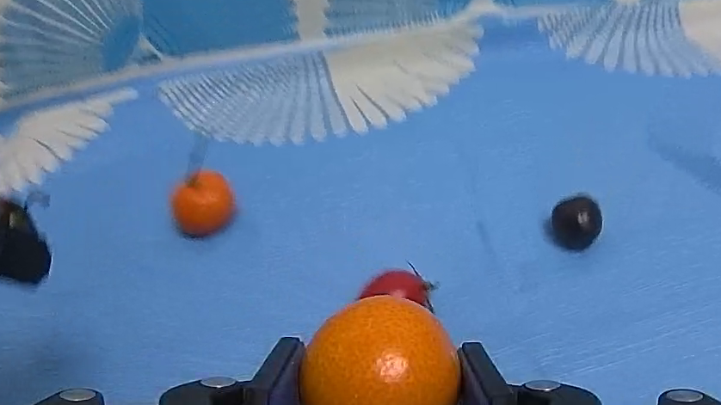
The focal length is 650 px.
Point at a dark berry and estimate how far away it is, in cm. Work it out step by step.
Pixel: (576, 221)
Edge pixels: (576, 196), (576, 249)
Span in the image = 249 - 196 = 53 px
True span ≈ 2.8 cm
Distance = focal length × true span / span in the image = 650 × 2.8 / 53 = 34.3 cm
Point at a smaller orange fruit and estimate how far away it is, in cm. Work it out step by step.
Pixel: (204, 201)
Edge pixels: (175, 222), (229, 186)
Span in the image = √((229 - 175)² + (222 - 186)²) = 65 px
True span ≈ 3.9 cm
Distance = focal length × true span / span in the image = 650 × 3.9 / 65 = 39.0 cm
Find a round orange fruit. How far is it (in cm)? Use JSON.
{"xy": [380, 368], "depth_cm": 12.0}
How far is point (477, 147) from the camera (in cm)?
40.9
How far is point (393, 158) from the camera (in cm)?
41.0
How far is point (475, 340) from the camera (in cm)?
29.1
